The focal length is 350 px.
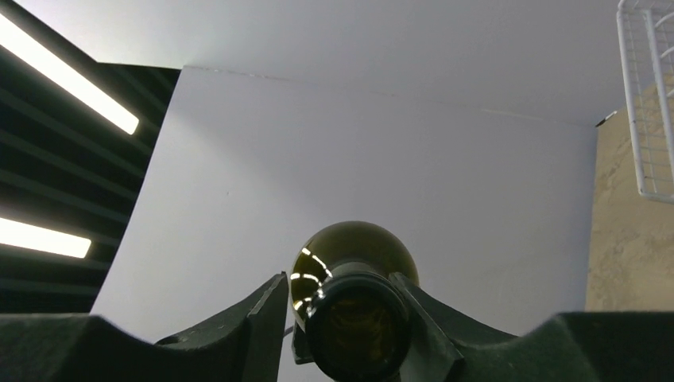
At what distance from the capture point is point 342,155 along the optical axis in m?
0.723

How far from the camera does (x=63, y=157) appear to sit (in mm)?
1741

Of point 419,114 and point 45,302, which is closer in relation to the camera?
point 419,114

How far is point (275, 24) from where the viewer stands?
606 millimetres

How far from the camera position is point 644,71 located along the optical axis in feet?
1.588

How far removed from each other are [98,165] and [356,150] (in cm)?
186.9

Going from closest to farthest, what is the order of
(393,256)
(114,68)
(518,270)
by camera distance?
(393,256) < (518,270) < (114,68)

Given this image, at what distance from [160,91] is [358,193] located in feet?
6.872

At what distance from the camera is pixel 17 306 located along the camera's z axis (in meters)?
1.680

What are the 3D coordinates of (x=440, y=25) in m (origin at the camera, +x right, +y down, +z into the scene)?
(0.146, -0.254, 0.514)

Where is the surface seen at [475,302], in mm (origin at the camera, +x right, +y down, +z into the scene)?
(236, 191, 611)

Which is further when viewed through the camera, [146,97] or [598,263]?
[146,97]

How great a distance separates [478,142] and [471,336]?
26.43 inches

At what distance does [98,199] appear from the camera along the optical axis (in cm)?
197.7

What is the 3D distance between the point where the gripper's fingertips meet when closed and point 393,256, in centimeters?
3.6

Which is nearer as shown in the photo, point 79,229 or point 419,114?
point 419,114

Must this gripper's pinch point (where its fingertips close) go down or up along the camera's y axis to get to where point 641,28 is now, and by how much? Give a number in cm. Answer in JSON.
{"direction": "up", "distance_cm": 18.2}

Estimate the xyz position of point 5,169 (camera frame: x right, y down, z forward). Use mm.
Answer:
(-1507, -116, 1525)

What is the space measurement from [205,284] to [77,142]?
5.308ft

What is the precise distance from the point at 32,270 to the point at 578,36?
2343 millimetres

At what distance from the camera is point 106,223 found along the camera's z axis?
2.068 metres

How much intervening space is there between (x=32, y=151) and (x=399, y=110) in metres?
1.803

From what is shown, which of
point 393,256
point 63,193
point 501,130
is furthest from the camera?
point 63,193

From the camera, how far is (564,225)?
618 millimetres

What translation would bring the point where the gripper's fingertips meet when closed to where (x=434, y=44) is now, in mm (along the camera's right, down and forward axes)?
(150, -279, 408)

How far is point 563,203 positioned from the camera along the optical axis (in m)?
0.629

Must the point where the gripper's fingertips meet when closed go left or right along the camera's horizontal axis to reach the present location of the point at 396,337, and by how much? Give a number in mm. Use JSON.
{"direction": "right", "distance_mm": 18}
